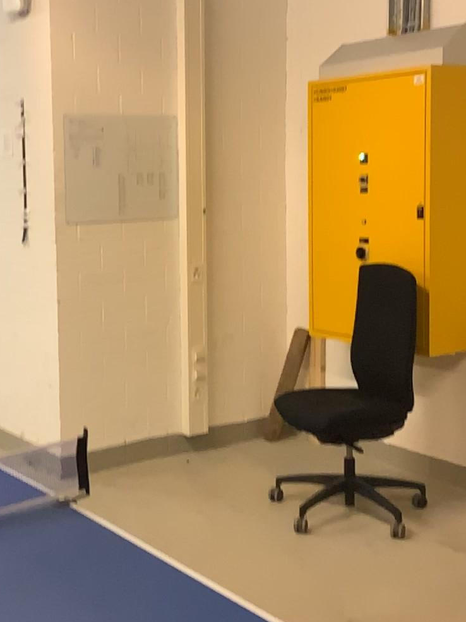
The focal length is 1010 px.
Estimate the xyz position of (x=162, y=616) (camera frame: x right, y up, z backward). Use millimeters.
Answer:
(-128, -550, -1855)

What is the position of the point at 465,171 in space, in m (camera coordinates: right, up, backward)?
(1.06, 0.64, -4.68)

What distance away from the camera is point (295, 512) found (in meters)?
4.65

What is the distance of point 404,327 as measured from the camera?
453 centimetres

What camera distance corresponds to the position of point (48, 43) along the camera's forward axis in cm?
475

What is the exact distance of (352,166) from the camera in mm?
4804

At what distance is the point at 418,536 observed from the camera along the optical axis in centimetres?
437

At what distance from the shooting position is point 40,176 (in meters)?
4.85

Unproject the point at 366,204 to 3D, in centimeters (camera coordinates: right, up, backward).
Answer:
(63, 50, -480)

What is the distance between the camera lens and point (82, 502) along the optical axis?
475 centimetres

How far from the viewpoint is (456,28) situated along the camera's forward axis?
4659 mm

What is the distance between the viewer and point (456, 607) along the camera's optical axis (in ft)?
12.2
